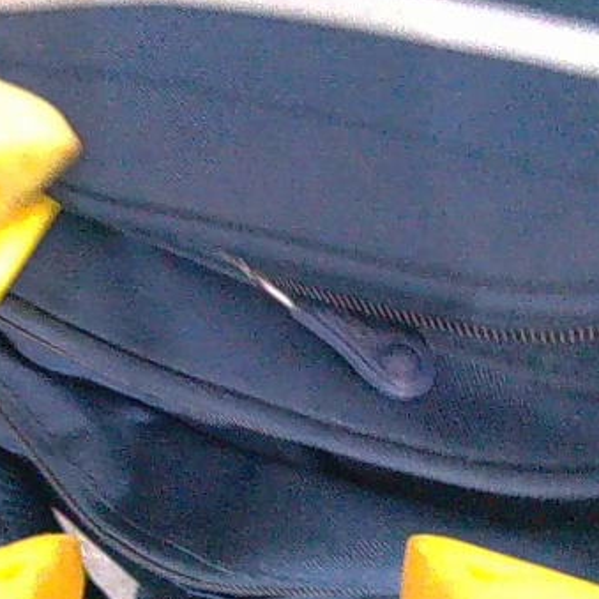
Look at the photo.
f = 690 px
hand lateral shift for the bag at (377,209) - Right: 27 millimeters.
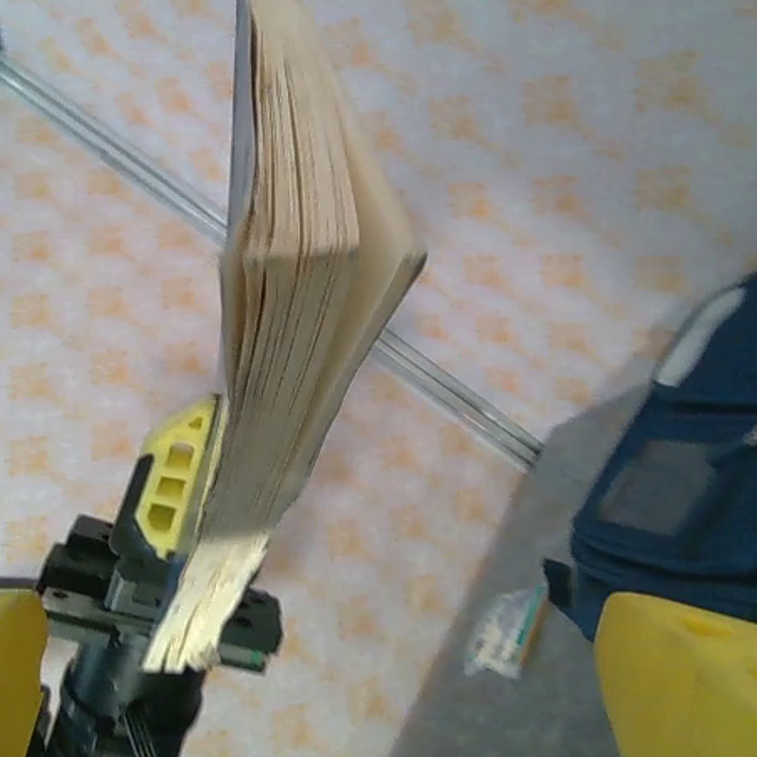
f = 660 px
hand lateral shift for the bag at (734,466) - Right: 257 millimeters.
